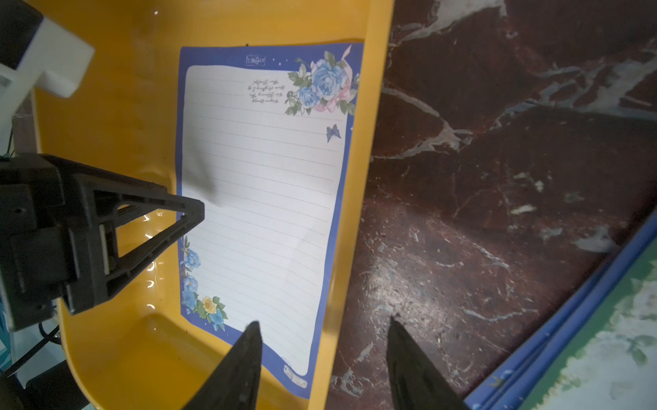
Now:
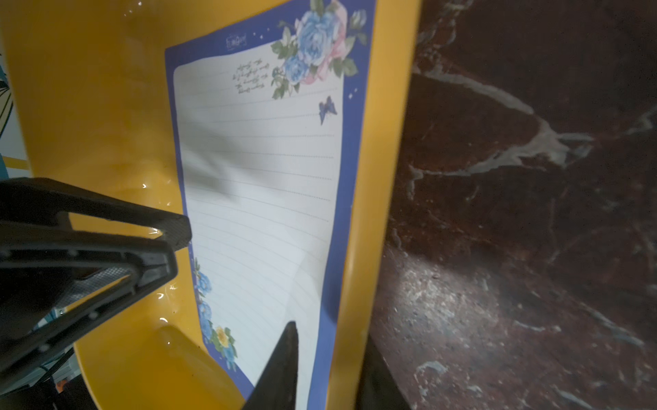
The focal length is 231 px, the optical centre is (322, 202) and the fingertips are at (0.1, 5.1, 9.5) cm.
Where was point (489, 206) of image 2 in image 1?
[416, 180]
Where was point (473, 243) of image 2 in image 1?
[407, 207]
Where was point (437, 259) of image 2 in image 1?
[384, 221]
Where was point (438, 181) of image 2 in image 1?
[383, 163]
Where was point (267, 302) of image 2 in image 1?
[266, 269]
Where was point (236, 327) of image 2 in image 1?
[226, 294]
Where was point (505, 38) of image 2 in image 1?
[420, 67]
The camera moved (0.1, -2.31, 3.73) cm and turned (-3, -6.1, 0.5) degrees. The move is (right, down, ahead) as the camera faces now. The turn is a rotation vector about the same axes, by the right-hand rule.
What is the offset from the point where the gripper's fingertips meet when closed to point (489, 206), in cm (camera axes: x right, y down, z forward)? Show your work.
Same point in image 1: (416, 180)
Lens distortion: small
Corrected for the turn = (416, 180) rotated by (3, 6.1, -0.5) degrees = (447, 165)
Disparity in x = 447 - 489 = -42 px
Pixels from centre = 447 - 322 = 125 px
Depth = (focal length * move right - pixels from centre * move ahead) / disparity = (231 * 0.1 - 125 * 3.73) / (-42) = (23.1 - 466.25) / (-42) = -443.15 / (-42) = 10.6 cm
Right of the camera = (x - centre x) * depth / focal length = (489 - 322) * 10.6 / 231 = 7.7 cm
Down from the camera = (y - centre y) * depth / focal length = (206 - 202) * 10.6 / 231 = 0.2 cm
From the fingertips = (right, down, depth) - fingertips = (7.7, 0.2, 10.6) - (0.1, 5.1, 9.5) = (7.6, -4.9, 1.1) cm
Between the fingers? no
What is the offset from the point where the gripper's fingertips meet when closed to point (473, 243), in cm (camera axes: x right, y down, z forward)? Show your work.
Same point in image 1: (407, 207)
Lens distortion: small
Corrected for the turn = (407, 207) rotated by (3, 6.1, -0.5) degrees = (436, 194)
Disparity in y = 194 - 243 = -49 px
Pixels from centre = 194 - 202 = -8 px
Depth = (focal length * move down - pixels from centre * move ahead) / disparity = (231 * (-2.31) - (-8) * 3.73) / (-49) = (-533.61 - (-29.84)) / (-49) = -503.77 / (-49) = 10.3 cm
Right of the camera = (x - centre x) * depth / focal length = (473 - 322) * 10.3 / 231 = 6.7 cm
Down from the camera = (y - centre y) * depth / focal length = (243 - 202) * 10.3 / 231 = 1.8 cm
From the fingertips = (right, down, depth) - fingertips = (6.7, 1.8, 10.3) - (0.1, 5.1, 9.5) = (6.6, -3.3, 0.8) cm
Between the fingers? no
